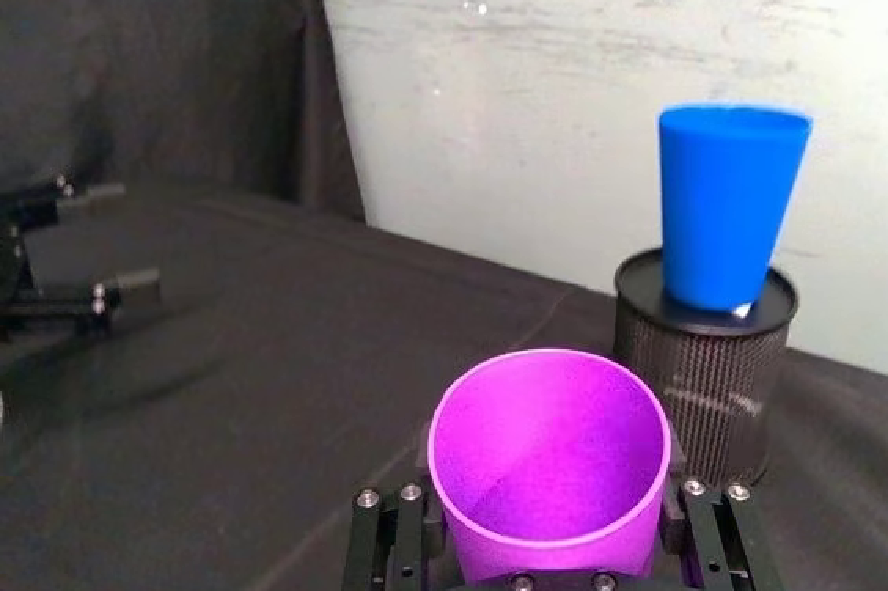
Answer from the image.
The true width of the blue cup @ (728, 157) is 5 centimeters.
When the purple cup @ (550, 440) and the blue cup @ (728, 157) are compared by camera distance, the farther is the blue cup.
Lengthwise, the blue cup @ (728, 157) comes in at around 10 centimeters.
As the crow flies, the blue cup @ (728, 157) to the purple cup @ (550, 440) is 14 centimeters.
